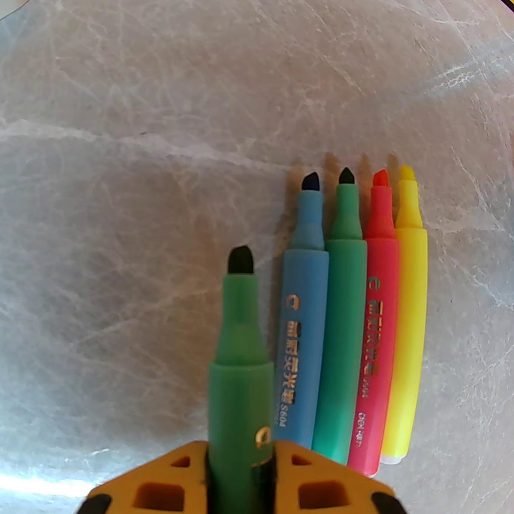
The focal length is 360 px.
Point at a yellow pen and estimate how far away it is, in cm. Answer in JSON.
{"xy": [411, 233], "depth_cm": 12.1}
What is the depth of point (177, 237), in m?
0.111
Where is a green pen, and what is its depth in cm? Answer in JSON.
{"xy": [241, 371], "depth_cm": 7.1}
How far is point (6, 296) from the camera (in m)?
0.096
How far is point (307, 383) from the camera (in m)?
0.108
